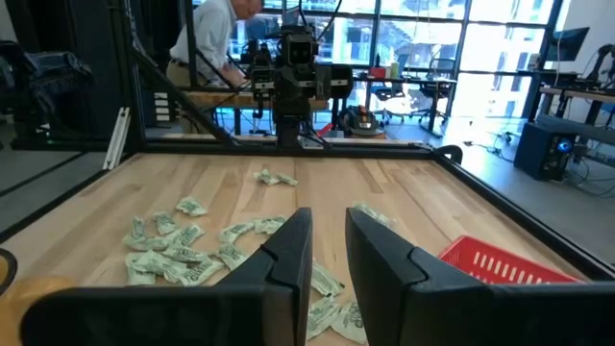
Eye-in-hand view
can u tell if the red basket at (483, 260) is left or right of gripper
Pretty sure it's right.

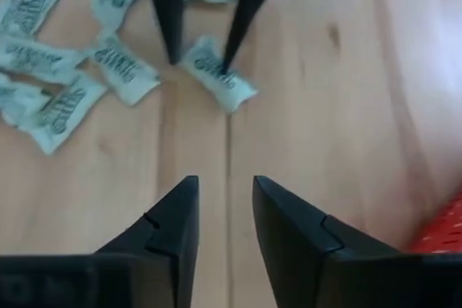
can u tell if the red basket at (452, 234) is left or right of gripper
Pretty sure it's right.

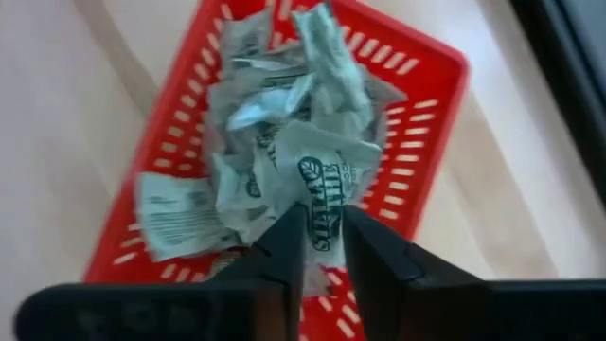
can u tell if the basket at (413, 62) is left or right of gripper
Pretty sure it's right.

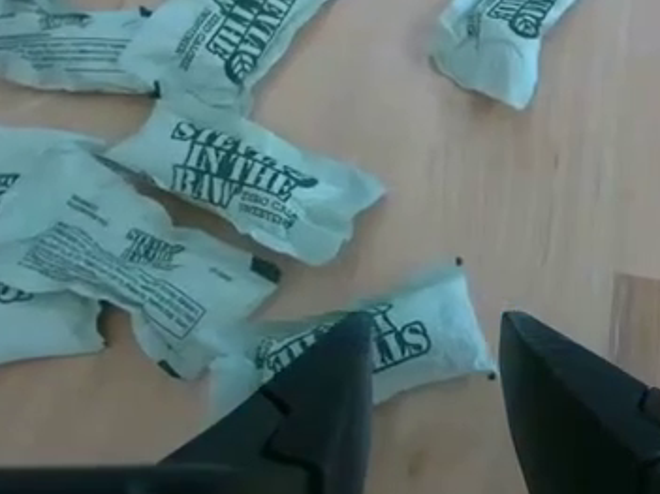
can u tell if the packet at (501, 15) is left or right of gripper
Pretty sure it's right.

